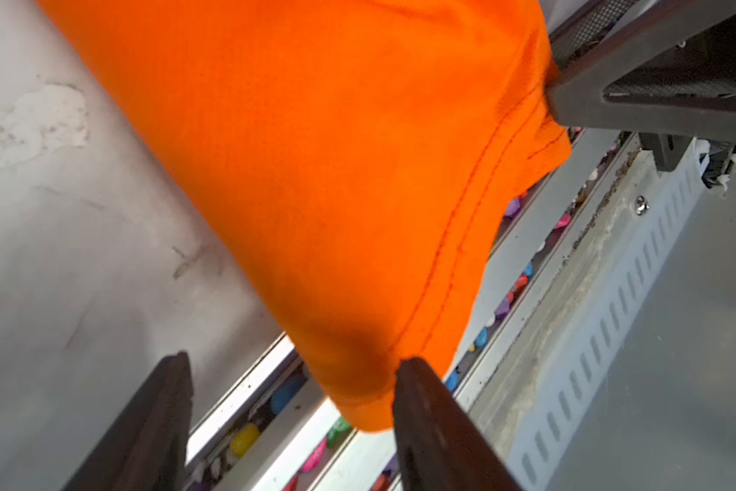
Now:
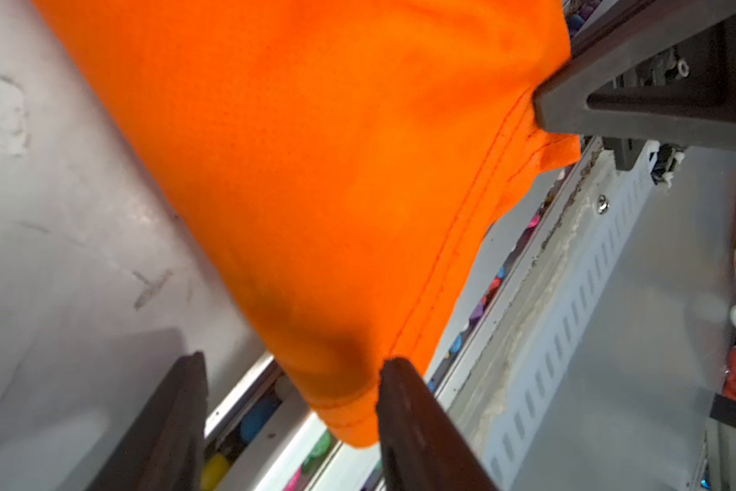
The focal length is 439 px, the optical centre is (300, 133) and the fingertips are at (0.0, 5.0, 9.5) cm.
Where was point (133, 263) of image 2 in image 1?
[172, 238]
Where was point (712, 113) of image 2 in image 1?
out of view
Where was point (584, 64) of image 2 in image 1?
[597, 56]
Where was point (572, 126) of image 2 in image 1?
[588, 119]
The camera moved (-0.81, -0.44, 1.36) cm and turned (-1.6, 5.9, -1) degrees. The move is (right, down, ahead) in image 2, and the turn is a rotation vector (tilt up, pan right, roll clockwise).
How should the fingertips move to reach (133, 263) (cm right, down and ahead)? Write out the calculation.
Same point in image 1: (172, 238)
Lens distortion: small
Corrected for the turn = (172, 238) rotated by (1.6, -5.9, 1) degrees = (120, 226)
Parallax in y = 226 - 263 = -37 px
Pixels from centre = 226 - 133 = 93 px
Depth = (focal length · move down - pixels from centre · move ahead) / parallax = (439 · (-0.44) - 93 · 1.36) / (-37) = (-193.16 - 126.48) / (-37) = -319.64 / (-37) = 8.6 cm
Right of the camera ≈ -3.3 cm
Down from the camera ≈ 2.4 cm
Offset = (right, down, depth) - fingertips = (-3.3, 2.4, 8.6) - (0.0, 5.0, 9.5) = (-3.3, -2.6, -0.9) cm
Between the fingers? no
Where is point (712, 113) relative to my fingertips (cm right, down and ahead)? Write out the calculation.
Same point in image 1: out of view, so can't triangulate
Depth by eye ≈ 14.6 cm
Right of the camera = (x - centre x) · depth / focal length = (712 - 300) · 14.6 / 439 = 13.7 cm
Down from the camera = (y - centre y) · depth / focal length = (113 - 133) · 14.6 / 439 = -0.7 cm
Offset = (right, down, depth) - fingertips = (13.7, -0.7, 14.6) - (0.0, 5.0, 9.5) = (13.7, -5.7, 5.1) cm
Between the fingers? no
